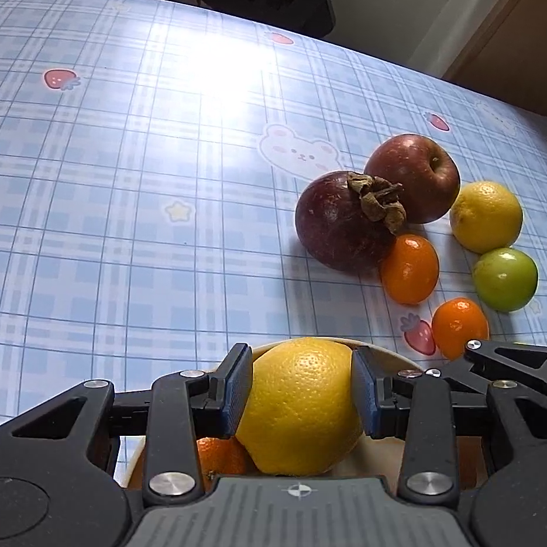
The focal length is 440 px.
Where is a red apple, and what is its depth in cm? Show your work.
Pixel: (415, 162)
Endpoints: (386, 140), (448, 210)
Size in pixels = √((448 - 386)² + (210 - 140)²) = 94 px
Actual size ≈ 6.3 cm
Distance = focal length × actual size / size in pixels = 440 × 6.3 / 94 = 29.5 cm
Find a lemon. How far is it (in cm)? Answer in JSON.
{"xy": [486, 217], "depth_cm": 29.5}
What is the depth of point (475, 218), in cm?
29.8
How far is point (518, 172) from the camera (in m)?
0.44
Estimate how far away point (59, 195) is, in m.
0.22
